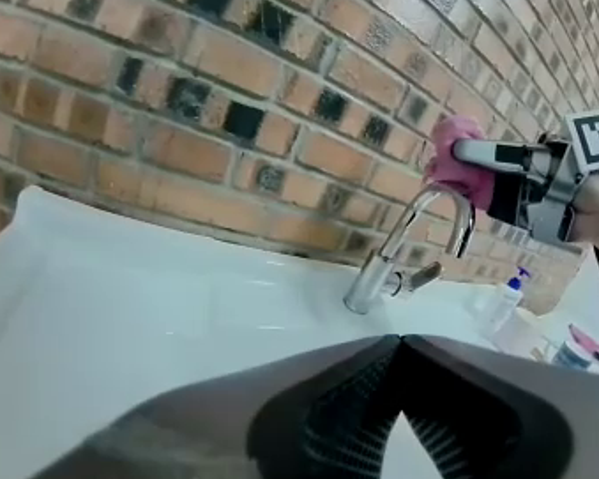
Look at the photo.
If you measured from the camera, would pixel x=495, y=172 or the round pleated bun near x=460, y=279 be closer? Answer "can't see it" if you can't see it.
can't see it
